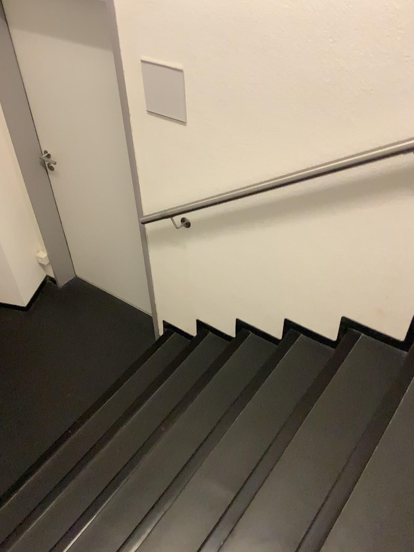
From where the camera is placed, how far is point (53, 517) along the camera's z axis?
215 cm

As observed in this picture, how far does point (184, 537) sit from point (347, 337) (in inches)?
41.9

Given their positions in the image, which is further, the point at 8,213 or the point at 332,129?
the point at 8,213

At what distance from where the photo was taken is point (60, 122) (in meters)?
2.93

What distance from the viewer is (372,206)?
6.19 ft

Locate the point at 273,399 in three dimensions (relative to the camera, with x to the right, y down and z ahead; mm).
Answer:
(284, 528, 2248)

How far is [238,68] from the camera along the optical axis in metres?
1.88

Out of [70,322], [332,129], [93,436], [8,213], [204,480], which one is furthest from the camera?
[70,322]

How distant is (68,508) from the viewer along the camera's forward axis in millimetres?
2172

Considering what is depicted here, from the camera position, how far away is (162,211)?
2596 mm

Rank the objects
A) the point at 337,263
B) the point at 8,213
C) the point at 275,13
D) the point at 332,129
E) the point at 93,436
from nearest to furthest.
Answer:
1. the point at 275,13
2. the point at 332,129
3. the point at 337,263
4. the point at 93,436
5. the point at 8,213

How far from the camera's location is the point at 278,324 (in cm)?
258

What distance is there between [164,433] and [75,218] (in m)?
1.66

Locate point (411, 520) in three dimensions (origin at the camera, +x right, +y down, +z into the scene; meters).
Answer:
(0.59, 0.70, 1.52)

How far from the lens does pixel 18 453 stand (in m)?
2.77

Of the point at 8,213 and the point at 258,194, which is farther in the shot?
the point at 8,213

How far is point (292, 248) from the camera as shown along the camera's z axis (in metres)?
2.24

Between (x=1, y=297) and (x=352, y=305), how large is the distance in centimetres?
243

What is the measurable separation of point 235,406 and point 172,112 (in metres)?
1.29

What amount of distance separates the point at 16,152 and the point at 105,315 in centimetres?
119

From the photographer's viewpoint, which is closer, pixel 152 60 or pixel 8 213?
pixel 152 60

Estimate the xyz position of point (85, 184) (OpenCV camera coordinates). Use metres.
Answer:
(-0.72, -0.55, 3.12)

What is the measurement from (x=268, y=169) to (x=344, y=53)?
55 centimetres
